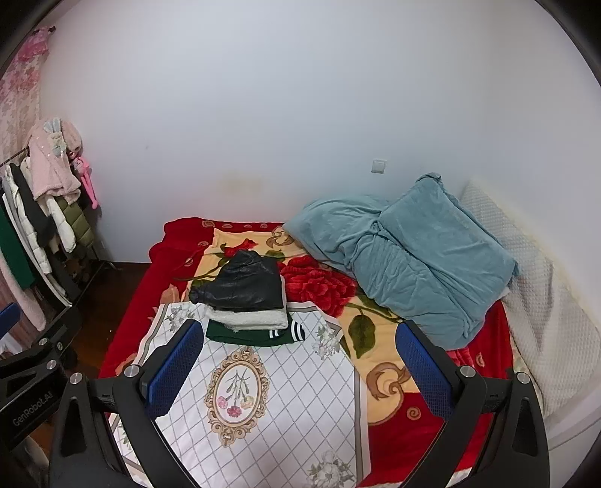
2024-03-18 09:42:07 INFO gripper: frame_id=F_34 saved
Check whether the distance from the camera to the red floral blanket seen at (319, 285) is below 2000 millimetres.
yep
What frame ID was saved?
F_34
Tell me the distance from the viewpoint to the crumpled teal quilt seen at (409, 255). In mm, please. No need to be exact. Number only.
1057
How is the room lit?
Fairly bright and even
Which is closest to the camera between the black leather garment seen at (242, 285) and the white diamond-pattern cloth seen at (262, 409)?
white diamond-pattern cloth
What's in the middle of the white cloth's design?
It has an ornate oval frame with pink flowers inside.
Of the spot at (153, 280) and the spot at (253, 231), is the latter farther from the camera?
yep
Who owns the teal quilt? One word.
Unknown
